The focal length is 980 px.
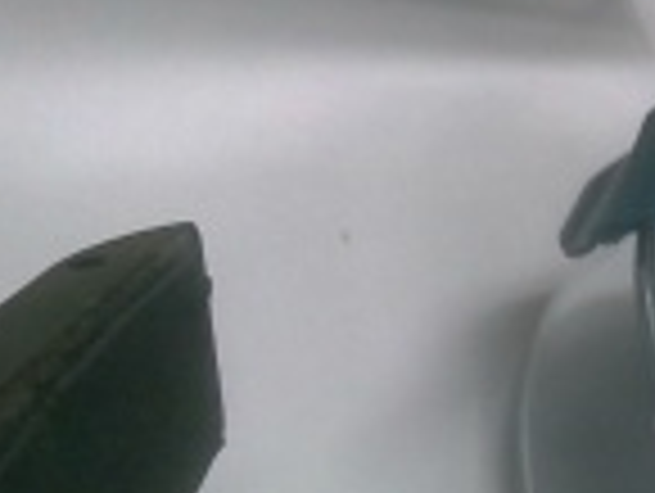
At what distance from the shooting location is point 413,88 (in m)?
0.242

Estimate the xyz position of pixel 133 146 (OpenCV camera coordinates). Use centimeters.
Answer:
(-3.3, -1.8, 18.8)

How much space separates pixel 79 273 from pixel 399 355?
0.123 meters

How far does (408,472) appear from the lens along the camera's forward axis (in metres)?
0.189

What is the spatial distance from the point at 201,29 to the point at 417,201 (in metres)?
0.058

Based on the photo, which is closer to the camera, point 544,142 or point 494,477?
point 494,477

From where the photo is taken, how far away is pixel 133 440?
3.14 inches

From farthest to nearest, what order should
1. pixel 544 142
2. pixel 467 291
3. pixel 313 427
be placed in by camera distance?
pixel 544 142, pixel 467 291, pixel 313 427

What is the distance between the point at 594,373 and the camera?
216 millimetres

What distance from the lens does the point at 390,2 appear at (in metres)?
0.252

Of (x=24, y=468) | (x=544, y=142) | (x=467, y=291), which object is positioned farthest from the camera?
(x=544, y=142)

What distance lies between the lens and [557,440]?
0.689 feet

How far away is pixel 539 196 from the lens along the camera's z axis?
252 millimetres

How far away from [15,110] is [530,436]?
0.118 meters

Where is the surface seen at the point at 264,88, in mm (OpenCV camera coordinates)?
(-12, -33, 213)

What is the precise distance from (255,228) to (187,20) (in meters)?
0.047

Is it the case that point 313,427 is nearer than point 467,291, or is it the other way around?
point 313,427

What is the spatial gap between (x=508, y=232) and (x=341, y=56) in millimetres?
58

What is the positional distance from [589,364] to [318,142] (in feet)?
0.256

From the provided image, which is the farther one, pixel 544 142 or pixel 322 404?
pixel 544 142

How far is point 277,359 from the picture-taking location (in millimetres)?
184

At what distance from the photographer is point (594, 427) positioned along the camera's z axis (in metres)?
0.210

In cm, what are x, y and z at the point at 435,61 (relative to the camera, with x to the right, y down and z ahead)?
(2.8, -4.8, 25.3)
